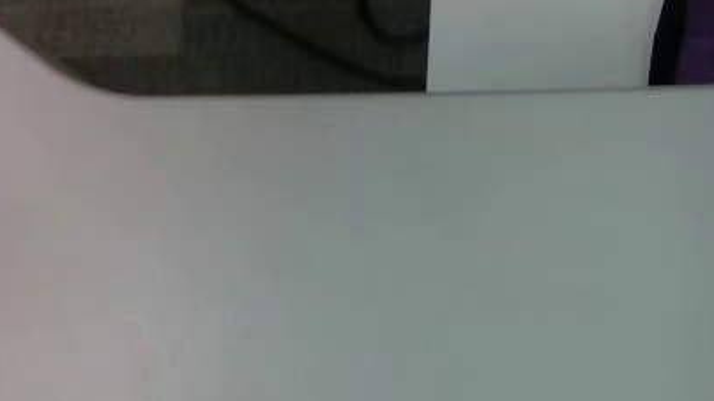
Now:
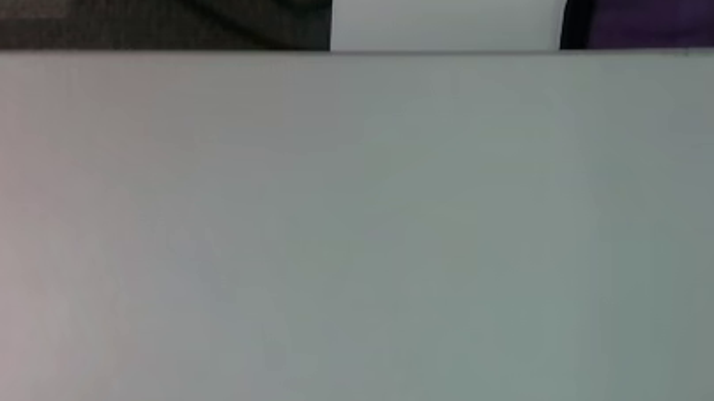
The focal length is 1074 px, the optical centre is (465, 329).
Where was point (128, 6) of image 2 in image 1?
[234, 42]
